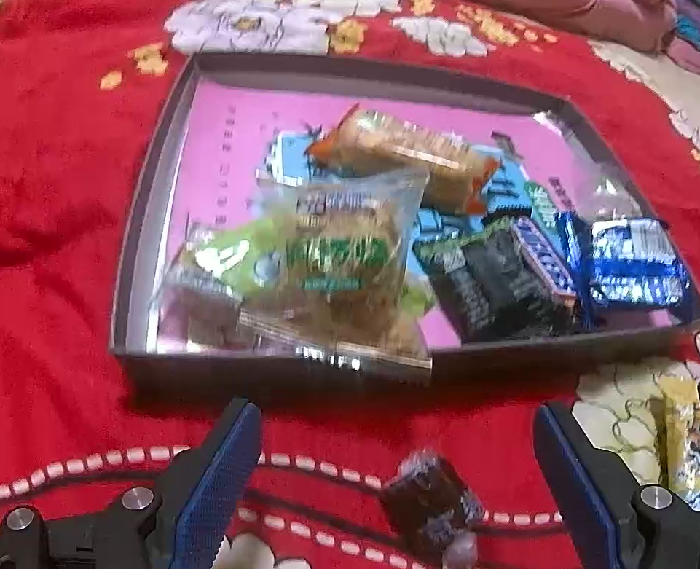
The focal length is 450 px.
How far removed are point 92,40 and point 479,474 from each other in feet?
1.39

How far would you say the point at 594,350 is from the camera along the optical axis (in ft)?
0.61

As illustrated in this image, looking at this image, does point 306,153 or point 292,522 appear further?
point 306,153

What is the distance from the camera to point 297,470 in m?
0.15

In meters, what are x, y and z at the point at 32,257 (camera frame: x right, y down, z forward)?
(-0.163, -0.014, 0.187)

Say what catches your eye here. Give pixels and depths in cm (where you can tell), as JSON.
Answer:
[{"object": "orange-ended pack", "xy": [404, 150], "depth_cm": 23.7}, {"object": "small dark wrapped candy", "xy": [430, 500], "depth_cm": 13.6}, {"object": "dark-rimmed tray", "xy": [142, 197], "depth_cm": 18.5}, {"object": "green-and-clear bag", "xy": [339, 256]}]

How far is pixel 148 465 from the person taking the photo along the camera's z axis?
0.14 metres

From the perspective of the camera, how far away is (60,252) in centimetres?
18.9

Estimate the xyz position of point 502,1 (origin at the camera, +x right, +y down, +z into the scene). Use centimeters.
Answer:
(23.1, -45.8, 58.9)

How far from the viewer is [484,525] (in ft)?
0.48

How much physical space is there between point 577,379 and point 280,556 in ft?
0.52

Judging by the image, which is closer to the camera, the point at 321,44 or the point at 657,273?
the point at 657,273

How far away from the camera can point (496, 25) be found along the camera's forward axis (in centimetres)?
46.0

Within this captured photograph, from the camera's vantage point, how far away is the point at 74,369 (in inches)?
5.95

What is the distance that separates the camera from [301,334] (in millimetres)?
148

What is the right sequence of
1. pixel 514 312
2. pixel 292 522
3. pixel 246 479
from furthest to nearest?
pixel 514 312 > pixel 292 522 > pixel 246 479

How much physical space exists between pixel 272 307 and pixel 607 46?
0.90 m

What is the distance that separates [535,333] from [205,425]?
143 mm
